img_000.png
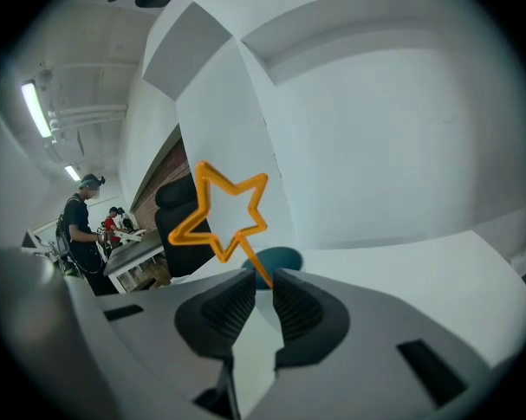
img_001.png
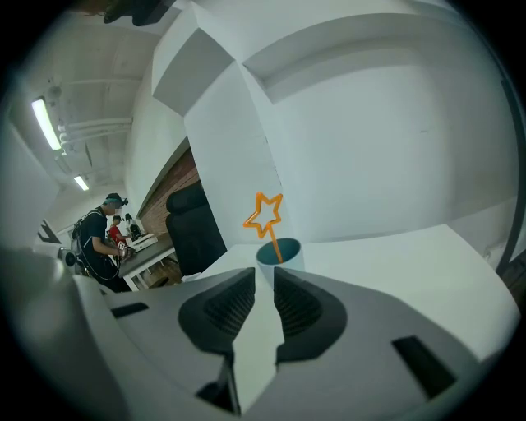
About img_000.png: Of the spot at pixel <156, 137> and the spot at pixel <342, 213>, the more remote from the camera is the spot at pixel <156, 137>.
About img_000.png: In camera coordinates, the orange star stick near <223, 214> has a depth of 48.4 cm.
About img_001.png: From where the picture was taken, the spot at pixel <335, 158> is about 41.5 cm away.
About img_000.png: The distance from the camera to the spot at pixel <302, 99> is 35.7 cm.
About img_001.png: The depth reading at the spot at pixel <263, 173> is 39.2 cm.
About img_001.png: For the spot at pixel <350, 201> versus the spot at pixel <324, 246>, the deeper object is the spot at pixel <350, 201>.
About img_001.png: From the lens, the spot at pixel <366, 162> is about 36.4 cm away.
